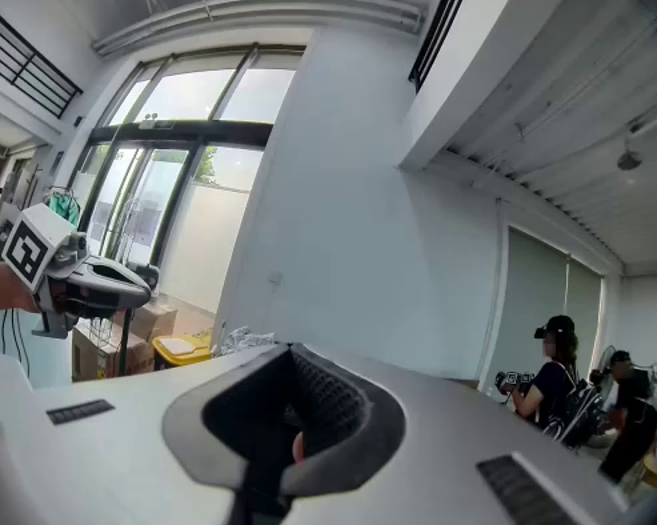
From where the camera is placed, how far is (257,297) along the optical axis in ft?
4.605

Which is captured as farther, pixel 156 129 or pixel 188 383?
pixel 156 129

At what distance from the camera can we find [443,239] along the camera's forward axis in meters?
1.568

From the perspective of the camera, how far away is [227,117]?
1.779 m

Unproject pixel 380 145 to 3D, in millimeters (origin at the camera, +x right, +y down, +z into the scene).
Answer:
(477, -995, 1576)

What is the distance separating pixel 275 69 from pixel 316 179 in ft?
6.504

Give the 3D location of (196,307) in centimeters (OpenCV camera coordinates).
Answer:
(-120.5, 44.1, 160.7)

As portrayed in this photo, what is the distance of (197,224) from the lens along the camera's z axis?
5.527 ft

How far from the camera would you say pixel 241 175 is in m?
1.777

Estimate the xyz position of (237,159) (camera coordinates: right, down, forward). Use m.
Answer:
(-0.927, -1.082, 1.791)

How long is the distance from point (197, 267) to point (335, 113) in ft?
6.333

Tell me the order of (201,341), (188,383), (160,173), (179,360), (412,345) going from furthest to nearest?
(160,173), (412,345), (201,341), (179,360), (188,383)

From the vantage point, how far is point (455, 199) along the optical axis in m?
1.617

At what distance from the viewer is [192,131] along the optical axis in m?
1.677

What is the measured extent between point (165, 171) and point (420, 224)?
268.3 centimetres

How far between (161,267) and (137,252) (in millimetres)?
399

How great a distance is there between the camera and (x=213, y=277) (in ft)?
5.411

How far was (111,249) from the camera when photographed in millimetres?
1527

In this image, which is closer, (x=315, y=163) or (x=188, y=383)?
(x=188, y=383)

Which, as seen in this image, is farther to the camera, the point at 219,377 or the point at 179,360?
the point at 179,360

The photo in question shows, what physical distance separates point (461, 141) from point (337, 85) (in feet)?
4.210

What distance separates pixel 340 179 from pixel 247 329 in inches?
49.95

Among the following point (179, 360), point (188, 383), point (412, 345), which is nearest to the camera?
point (188, 383)
